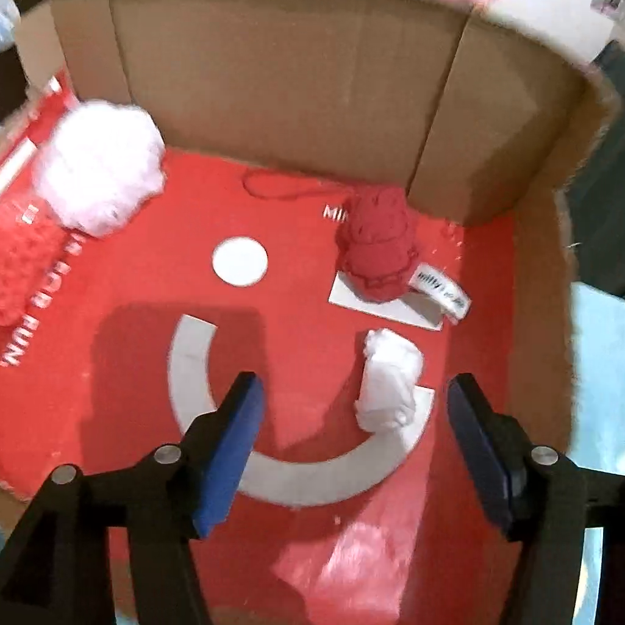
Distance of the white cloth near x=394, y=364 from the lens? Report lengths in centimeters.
17.2 centimeters
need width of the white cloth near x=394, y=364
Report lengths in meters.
0.024 meters
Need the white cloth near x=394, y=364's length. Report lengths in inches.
1.8 inches
